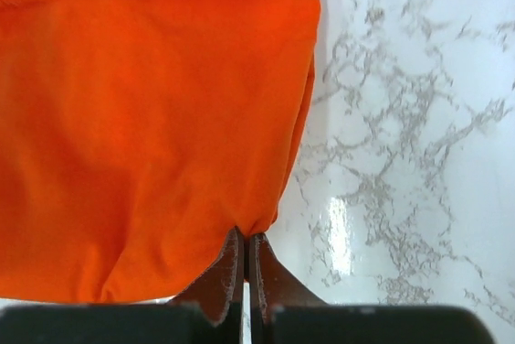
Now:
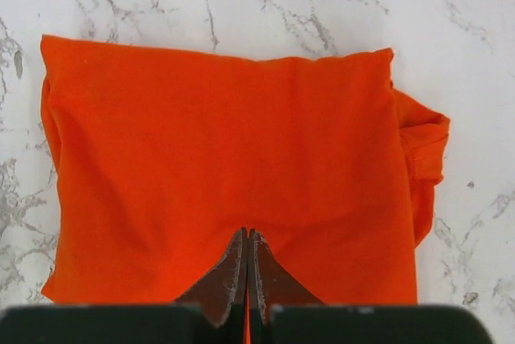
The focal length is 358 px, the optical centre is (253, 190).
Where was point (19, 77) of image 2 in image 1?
out of view
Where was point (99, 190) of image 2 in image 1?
out of view
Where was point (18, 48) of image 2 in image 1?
out of view
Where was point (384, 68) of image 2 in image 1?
out of view
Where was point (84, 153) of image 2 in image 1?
out of view
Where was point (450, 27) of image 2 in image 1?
out of view
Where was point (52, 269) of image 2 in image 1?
out of view
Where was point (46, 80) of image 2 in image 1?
out of view
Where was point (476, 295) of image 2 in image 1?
[381, 12]
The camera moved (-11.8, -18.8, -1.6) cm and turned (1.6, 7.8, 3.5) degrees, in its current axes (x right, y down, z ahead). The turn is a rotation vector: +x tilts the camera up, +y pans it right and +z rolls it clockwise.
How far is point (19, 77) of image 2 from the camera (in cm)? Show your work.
Match in image 1: out of view, so can't triangulate
Depth by eye ~ 24.2 cm
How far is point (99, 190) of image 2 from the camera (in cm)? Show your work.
Match in image 1: out of view, so can't triangulate
Depth by eye ~ 20.1 cm
